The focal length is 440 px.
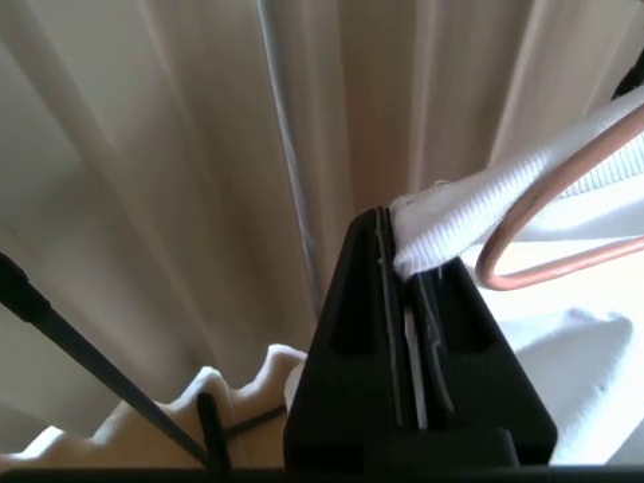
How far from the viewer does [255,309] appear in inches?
41.66

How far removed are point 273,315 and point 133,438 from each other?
1.559 feet

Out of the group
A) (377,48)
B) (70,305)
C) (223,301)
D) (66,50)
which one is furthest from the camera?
(223,301)

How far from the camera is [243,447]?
108.2cm

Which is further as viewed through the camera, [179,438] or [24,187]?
[179,438]

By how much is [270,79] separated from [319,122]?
0.311 feet

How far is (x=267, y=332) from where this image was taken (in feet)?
3.783

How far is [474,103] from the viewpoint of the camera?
738mm

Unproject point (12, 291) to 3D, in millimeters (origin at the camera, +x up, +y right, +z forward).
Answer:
(-46, -282, 423)

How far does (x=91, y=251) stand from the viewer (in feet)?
2.311

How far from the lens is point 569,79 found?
0.769 metres

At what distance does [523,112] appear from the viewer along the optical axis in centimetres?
80.3

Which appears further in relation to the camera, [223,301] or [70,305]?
[223,301]

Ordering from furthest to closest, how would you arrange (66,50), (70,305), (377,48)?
(70,305) > (377,48) > (66,50)

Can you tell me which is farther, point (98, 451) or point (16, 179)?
point (98, 451)

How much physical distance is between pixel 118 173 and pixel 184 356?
572mm

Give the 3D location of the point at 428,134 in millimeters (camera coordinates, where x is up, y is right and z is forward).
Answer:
(204, 204, 819)

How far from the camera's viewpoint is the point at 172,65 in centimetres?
58.8

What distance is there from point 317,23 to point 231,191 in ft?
1.056

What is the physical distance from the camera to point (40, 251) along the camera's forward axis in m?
0.652

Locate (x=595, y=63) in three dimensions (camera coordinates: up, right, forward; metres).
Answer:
(0.324, 0.495, 0.747)

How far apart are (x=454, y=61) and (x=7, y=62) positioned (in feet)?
1.922

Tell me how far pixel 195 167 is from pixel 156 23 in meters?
0.224
